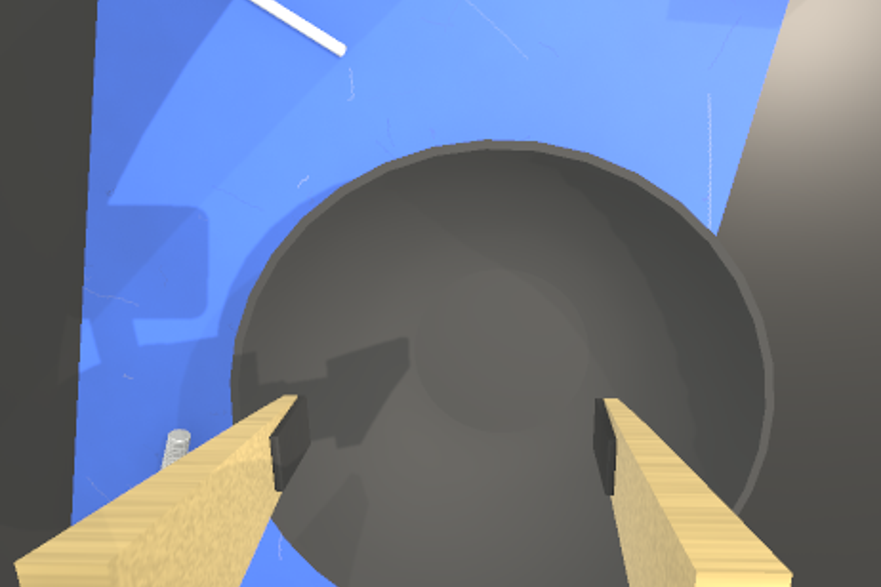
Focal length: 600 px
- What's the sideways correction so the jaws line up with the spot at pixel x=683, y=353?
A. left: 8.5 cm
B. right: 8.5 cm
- B
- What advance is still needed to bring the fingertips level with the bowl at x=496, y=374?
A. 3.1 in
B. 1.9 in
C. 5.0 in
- C
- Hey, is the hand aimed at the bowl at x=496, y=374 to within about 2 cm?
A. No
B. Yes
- A
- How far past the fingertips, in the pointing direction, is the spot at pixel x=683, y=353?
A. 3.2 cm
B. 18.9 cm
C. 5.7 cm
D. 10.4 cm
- D
